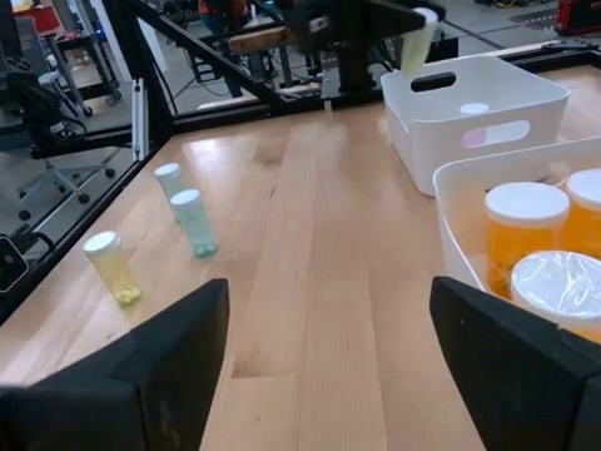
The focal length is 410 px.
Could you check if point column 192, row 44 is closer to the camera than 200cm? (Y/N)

Y

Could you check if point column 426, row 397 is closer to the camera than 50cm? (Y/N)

Y

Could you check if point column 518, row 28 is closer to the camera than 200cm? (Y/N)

N

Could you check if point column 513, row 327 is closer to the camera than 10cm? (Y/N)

Y

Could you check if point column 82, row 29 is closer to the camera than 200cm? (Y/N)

N

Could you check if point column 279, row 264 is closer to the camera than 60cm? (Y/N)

Y

